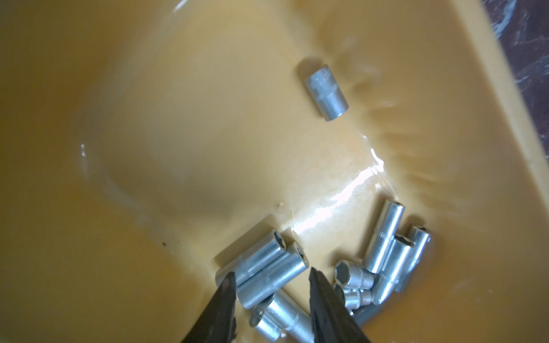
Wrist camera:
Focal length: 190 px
- the lone short socket at (326, 94) left/right of gripper: Right.
- lateral correction for the long socket at (267, 280): Left 0.4 cm.
- Tool tip up/down in camera frame to the long socket at (267, 280): Down.
